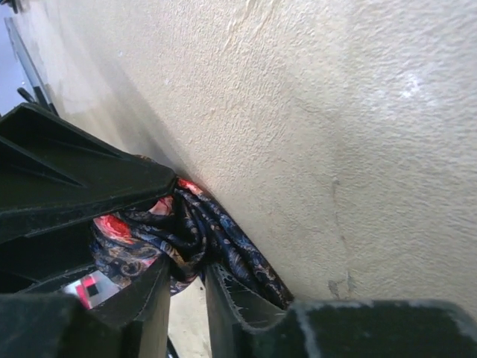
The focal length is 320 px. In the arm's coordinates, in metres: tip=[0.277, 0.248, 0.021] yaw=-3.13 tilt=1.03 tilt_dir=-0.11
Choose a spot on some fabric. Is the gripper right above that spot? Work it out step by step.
Fabric: at (185, 229)
Spot straight below the gripper: (187, 263)
Offset right in the picture ≈ -0.006 m
Offset up in the picture ≈ 0.015 m
Picture right, in the arm's axes = (cos(yaw), sin(yaw)) = (cos(-3.13), sin(-3.13)) = (-1.000, -0.012)
Picture up, in the arm's axes = (-sin(yaw), cos(yaw)) = (0.012, -1.000)
Move = offset right * picture right + offset up * picture up = -0.006 * (-1.000, -0.012) + 0.015 * (0.012, -1.000) = (0.006, -0.015) m
Target = tip + move = (0.277, 0.248) + (0.006, -0.015) = (0.283, 0.233) m
Length of the move = sqrt(0.006^2 + (-0.015)^2) = 0.016 m
Lined up (within 0.02 m)? 0.016 < 0.02, so yes
